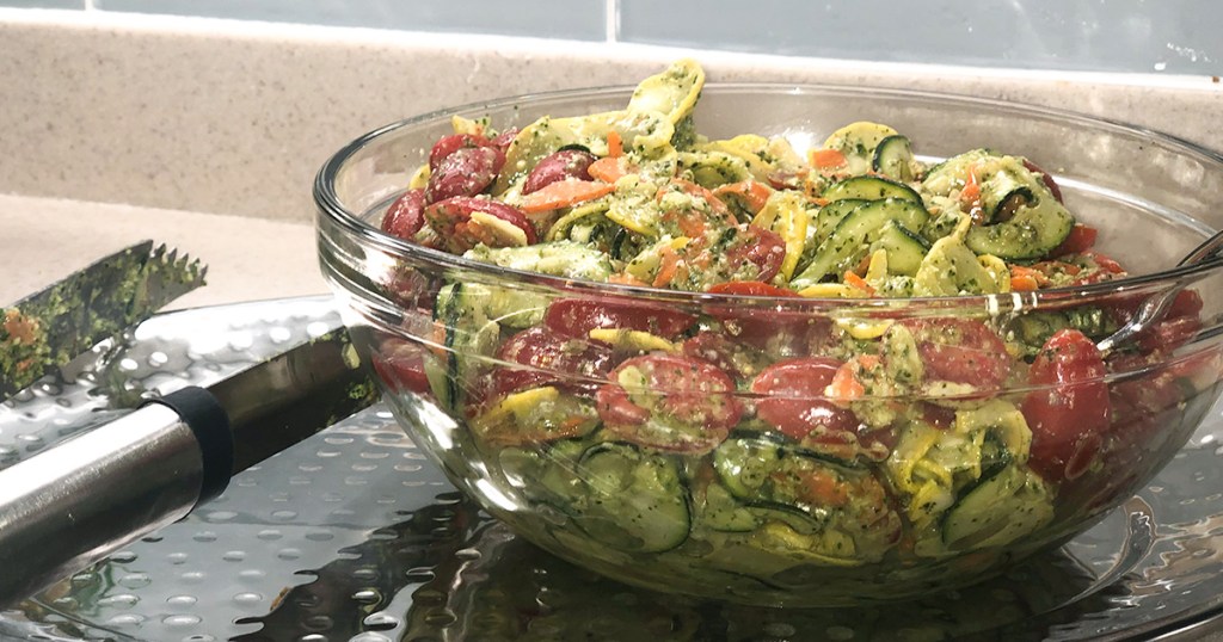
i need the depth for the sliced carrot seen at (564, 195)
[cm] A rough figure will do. Roughly 55 cm.
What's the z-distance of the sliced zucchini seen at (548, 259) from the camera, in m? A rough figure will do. Roughly 0.52 m.
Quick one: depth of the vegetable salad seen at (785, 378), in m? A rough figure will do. Roughly 0.47 m.
